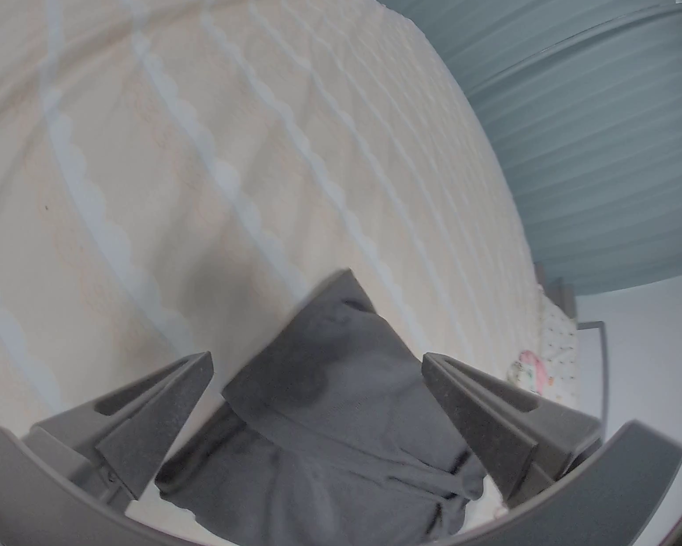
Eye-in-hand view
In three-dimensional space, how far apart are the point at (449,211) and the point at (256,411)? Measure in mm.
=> 372
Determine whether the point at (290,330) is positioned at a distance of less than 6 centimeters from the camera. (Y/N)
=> N
